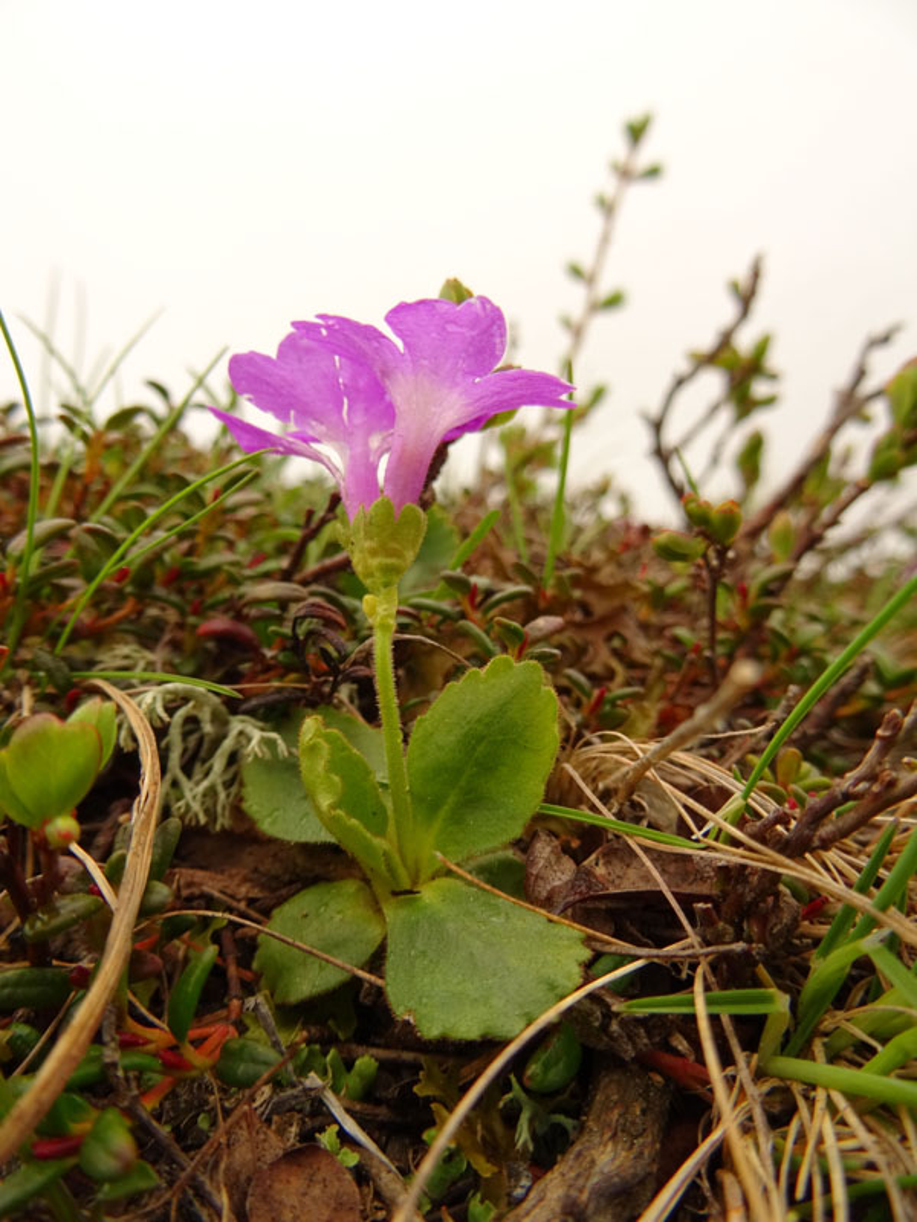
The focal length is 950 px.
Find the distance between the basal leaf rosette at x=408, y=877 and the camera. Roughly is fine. 0.08 meters
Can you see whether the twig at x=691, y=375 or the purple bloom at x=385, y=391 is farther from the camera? The twig
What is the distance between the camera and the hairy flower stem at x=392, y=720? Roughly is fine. 0.07 meters
